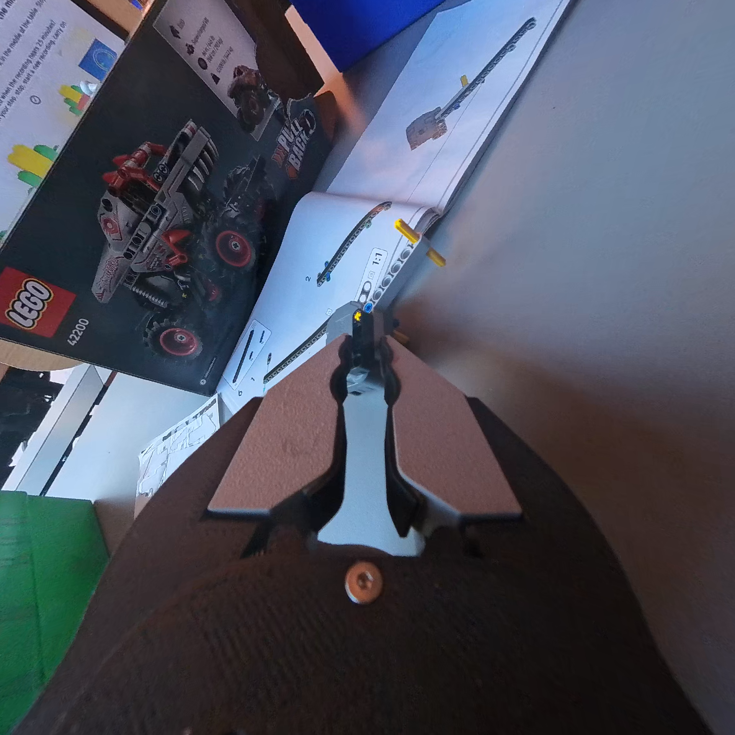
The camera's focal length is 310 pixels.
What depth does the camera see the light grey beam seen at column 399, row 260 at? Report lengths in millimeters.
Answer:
181mm
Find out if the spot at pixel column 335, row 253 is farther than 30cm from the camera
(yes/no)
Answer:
No
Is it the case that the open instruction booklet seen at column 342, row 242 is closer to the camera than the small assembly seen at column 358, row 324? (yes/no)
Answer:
No
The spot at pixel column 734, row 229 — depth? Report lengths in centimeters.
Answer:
11.6cm
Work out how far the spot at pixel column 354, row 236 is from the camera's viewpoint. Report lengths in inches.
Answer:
8.3in
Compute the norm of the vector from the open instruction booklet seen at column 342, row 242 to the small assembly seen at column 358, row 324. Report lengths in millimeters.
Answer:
101mm
